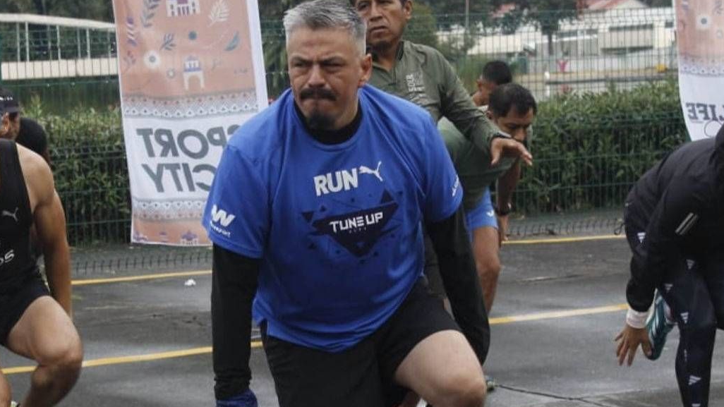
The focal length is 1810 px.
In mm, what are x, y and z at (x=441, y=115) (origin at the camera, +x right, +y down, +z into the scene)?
(342, -379, 7810)

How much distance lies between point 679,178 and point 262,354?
4380 millimetres

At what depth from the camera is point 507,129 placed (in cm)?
936

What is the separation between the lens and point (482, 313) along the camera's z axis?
18.0 feet

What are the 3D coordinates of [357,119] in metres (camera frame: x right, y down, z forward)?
(-0.01, -0.24, 5.17)

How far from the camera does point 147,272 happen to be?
1463 cm

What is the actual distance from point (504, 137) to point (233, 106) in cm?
379

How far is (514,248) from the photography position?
15.4m

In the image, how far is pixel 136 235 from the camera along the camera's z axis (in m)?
11.2

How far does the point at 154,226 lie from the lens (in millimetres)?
11102

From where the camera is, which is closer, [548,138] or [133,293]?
[133,293]

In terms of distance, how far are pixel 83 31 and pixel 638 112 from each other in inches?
236

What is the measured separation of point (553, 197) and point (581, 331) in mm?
6820

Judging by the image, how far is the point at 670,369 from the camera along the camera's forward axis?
32.3 ft

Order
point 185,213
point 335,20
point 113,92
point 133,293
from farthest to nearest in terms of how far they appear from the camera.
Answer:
point 113,92, point 133,293, point 185,213, point 335,20

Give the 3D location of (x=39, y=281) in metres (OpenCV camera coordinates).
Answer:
(-1.23, 0.30, 6.90)

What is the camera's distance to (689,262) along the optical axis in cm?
748

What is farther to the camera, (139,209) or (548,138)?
(548,138)

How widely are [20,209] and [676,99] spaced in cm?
1283

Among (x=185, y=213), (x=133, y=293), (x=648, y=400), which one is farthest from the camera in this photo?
(x=133, y=293)

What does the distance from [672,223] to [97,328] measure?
550 centimetres

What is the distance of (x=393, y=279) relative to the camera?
5.28m

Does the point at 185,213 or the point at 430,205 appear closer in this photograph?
the point at 430,205
